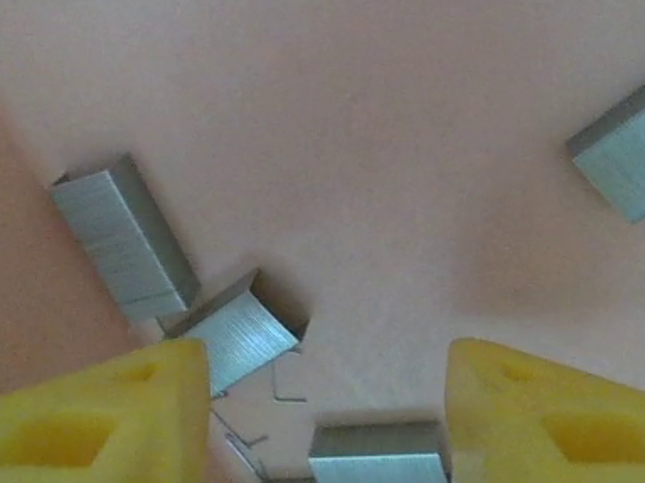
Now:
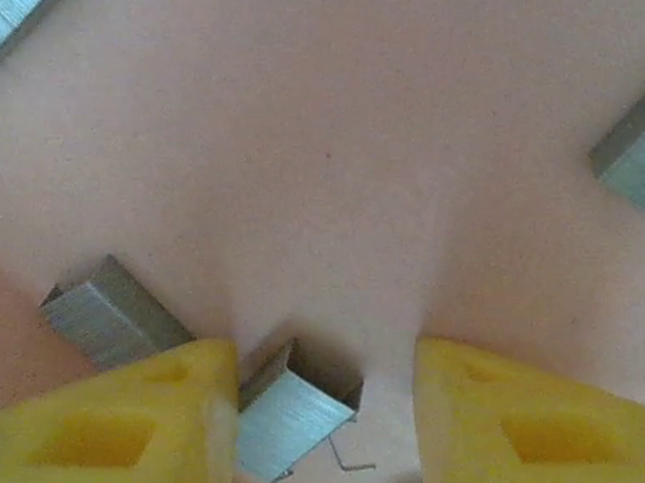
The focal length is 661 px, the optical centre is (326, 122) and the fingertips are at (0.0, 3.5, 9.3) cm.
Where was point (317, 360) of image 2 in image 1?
[282, 288]
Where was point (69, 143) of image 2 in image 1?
[127, 37]
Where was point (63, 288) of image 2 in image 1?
[76, 174]
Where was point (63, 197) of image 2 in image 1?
[103, 86]
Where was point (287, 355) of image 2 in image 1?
[253, 276]
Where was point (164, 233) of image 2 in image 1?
[183, 142]
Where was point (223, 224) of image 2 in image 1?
[240, 144]
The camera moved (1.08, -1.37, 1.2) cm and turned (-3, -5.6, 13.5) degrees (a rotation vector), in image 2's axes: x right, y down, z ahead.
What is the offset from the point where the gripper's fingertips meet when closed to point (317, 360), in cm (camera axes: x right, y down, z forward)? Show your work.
In image 1: (282, 288)
Lens distortion: small
Corrected for the turn = (282, 288) rotated by (3, 5.6, -13.5) degrees = (382, 250)
Parallax in y = 250 - 360 = -110 px
Pixels from centre = 250 - 122 = 128 px
Depth = (focal length * move down - pixels from centre * move ahead) / parallax = (661 * (-1.37) - 128 * 1.2) / (-110) = (-905.57 - 153.6) / (-110) = -1059.17 / (-110) = 9.6 cm
Right of the camera = (x - centre x) * depth / focal length = (317 - 326) * 9.6 / 661 = -0.1 cm
Down from the camera = (y - centre y) * depth / focal length = (360 - 122) * 9.6 / 661 = 3.5 cm
Offset = (right, down, depth) - fingertips = (-0.1, 3.5, 9.6) - (0.0, 3.5, 9.3) = (-0.1, 0.0, 0.3) cm
Between the fingers? yes
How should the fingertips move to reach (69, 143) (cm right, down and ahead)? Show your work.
In image 1: (127, 37)
Lens distortion: small
Corrected for the turn = (127, 37) rotated by (3, 5.6, -13.5) degrees = (176, 45)
Parallax in x = 176 - 69 = 107 px
Pixels from centre = 176 - 326 = -150 px
Depth = (focal length * move right - pixels from centre * move ahead) / parallax = (661 * 1.08 - (-150) * 1.2) / 107 = (713.88 - (-180)) / 107 = 893.88 / 107 = 8.4 cm
Right of the camera = (x - centre x) * depth / focal length = (69 - 326) * 8.4 / 661 = -3.3 cm
Down from the camera = (y - centre y) * depth / focal length = (143 - 122) * 8.4 / 661 = 0.3 cm
Offset = (right, down, depth) - fingertips = (-3.3, 0.3, 8.4) - (0.0, 3.5, 9.3) = (-3.3, -3.2, -0.9) cm
Between the fingers? no
